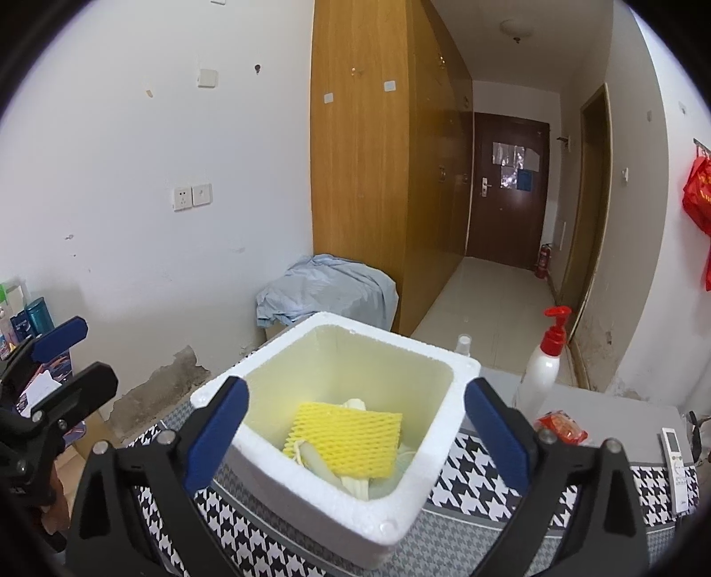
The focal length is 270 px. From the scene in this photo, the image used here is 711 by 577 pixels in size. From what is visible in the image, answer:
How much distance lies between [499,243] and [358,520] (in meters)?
3.82

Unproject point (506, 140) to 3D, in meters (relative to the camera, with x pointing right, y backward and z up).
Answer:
(1.928, -2.647, 2.071)

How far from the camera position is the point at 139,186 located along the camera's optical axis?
666 millimetres

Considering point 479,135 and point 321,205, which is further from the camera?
point 479,135

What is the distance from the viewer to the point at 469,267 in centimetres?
314.2

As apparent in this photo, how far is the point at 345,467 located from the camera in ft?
0.72

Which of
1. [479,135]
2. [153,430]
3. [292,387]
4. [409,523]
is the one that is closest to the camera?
[409,523]

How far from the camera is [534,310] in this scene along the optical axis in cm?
217.3

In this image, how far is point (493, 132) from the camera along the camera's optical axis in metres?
2.68

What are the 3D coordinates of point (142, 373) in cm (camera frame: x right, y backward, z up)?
(-86.5, -82.5, -28.9)

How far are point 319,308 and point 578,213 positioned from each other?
243.8cm

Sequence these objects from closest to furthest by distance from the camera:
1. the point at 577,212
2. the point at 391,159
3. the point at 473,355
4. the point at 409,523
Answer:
the point at 409,523 → the point at 391,159 → the point at 473,355 → the point at 577,212

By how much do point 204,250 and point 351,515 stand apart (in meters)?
1.14

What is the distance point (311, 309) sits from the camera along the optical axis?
115.9 centimetres

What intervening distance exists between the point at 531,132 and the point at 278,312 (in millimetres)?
3601

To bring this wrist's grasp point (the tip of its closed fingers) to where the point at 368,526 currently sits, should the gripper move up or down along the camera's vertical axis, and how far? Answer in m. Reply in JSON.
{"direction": "down", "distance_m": 0.075}

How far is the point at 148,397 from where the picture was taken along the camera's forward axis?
33.58 inches

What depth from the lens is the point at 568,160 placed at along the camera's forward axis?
79.61 inches

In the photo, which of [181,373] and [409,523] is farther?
[181,373]

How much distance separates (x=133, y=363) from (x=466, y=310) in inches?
91.04

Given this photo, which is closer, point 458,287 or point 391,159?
point 391,159

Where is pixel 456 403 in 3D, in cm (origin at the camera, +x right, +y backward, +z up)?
(7.3, -17.8, -7.3)

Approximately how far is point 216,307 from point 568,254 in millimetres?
2942

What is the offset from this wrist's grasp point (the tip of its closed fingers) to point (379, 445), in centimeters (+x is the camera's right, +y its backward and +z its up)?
(2.0, -9.4, -9.4)

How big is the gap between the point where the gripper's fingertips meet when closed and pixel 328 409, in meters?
0.16

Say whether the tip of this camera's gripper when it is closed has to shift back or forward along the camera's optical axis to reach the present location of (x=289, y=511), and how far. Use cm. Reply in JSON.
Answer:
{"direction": "forward", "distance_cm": 3.0}

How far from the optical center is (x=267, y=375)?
0.23 meters
